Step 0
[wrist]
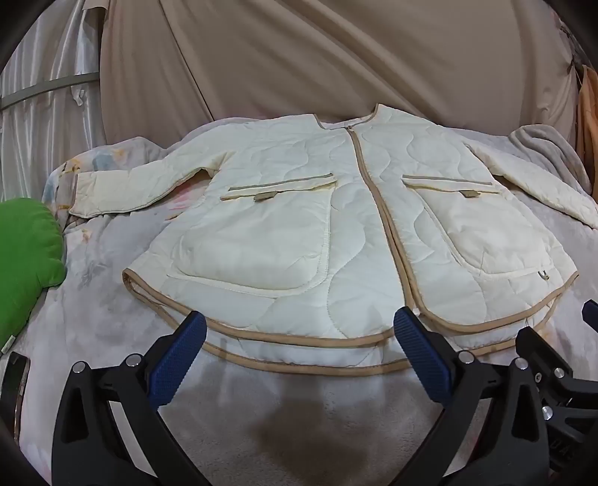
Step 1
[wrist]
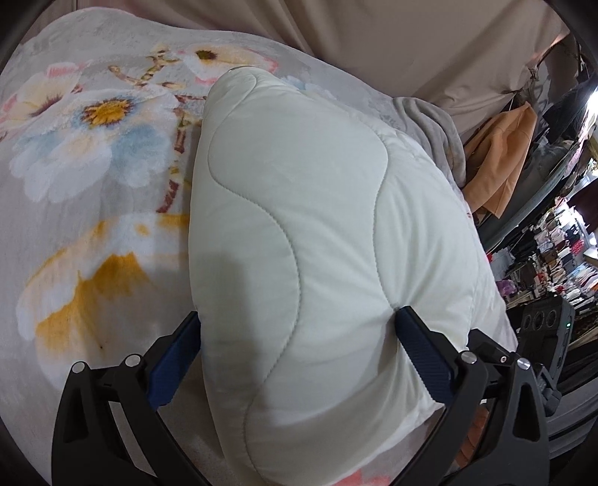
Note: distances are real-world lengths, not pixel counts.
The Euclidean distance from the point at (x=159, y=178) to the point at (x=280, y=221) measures 14 cm.
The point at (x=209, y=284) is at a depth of 10 cm.
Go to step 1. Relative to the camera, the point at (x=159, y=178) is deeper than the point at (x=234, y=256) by 7 cm.
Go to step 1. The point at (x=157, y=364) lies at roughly 6 cm from the camera.
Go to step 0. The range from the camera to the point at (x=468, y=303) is 13 cm.
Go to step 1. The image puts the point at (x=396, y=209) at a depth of 11 cm.
